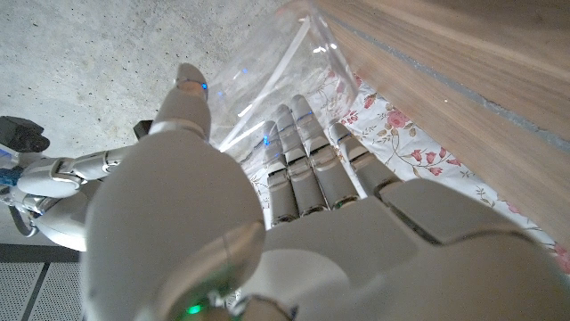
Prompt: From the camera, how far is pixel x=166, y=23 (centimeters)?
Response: 57.2

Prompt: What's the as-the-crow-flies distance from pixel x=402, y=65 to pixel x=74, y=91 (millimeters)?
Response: 869

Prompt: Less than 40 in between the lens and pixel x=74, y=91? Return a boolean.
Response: true

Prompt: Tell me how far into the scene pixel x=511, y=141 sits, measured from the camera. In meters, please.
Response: 0.214

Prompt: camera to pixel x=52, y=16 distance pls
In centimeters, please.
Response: 49.2

